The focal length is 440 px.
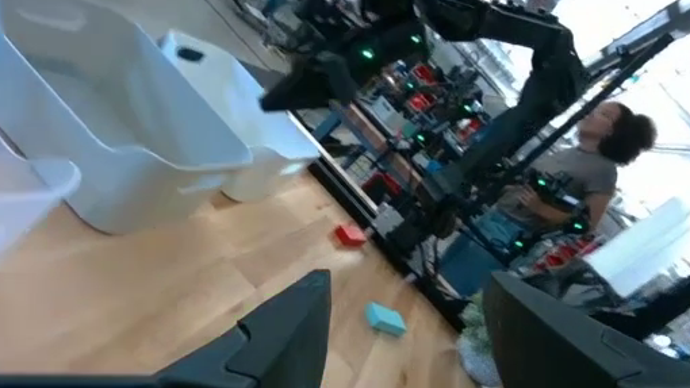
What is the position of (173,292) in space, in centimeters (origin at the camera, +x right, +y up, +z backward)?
(-13.0, -7.5, -33.9)

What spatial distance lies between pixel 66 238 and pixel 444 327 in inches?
22.80

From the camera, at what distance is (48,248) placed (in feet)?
0.945

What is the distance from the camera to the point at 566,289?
2416 millimetres

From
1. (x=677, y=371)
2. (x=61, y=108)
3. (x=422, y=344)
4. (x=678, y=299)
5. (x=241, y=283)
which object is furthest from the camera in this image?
(x=678, y=299)

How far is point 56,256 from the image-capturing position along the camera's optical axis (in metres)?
0.289

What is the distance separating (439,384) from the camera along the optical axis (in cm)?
54.5

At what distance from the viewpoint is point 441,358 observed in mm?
614

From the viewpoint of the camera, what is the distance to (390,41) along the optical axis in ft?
1.621

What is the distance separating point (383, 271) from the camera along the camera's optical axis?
702 millimetres

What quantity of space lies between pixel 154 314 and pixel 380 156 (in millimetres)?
1665

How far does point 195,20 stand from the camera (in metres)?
4.783

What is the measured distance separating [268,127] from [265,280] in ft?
0.815

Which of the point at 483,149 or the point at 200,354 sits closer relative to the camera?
the point at 200,354

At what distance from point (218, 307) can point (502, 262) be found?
1.747m

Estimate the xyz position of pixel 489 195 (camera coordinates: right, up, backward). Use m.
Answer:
(0.239, -0.002, -0.713)

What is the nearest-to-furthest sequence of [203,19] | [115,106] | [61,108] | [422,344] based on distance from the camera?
[61,108]
[115,106]
[422,344]
[203,19]

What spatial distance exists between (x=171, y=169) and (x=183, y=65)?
0.323m

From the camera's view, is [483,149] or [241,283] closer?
[241,283]

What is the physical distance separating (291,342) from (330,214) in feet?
2.131

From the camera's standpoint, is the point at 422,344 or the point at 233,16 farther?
the point at 233,16

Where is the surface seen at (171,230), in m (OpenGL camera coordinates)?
(-0.151, -0.032, -0.391)

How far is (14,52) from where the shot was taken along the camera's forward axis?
1.029 ft
